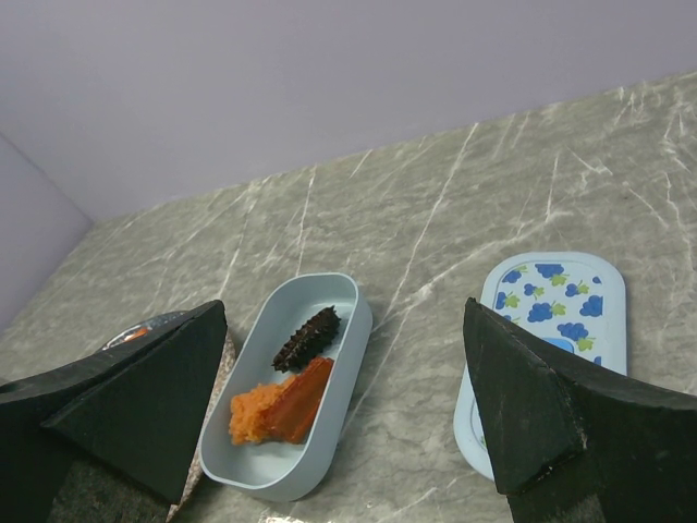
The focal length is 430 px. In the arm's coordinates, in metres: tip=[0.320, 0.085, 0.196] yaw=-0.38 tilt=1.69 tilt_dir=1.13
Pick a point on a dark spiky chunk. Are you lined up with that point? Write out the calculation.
Dark spiky chunk: at (316, 335)
Going straight down, the gripper lands at: (475, 492)
Offset right in the image ≈ -0.106 m
Offset up in the image ≈ 0.133 m
Image right, in the arm's axes = (cos(yaw), sin(yaw)) = (cos(-0.38), sin(-0.38)) = (0.929, -0.371)
Image up, in the arm's axes = (-sin(yaw), cos(yaw)) = (0.371, 0.929)
Move = offset right · image right + offset up · image up = -0.106 · (0.929, -0.371) + 0.133 · (0.371, 0.929) = (-0.049, 0.163) m
Goal = tip + move = (0.320, 0.085) + (-0.049, 0.163) = (0.271, 0.248) m
Distance to move = √((-0.049)² + 0.163²) = 0.170 m
Lined up (within 0.02 m)? 0.170 ≥ 0.02, so no
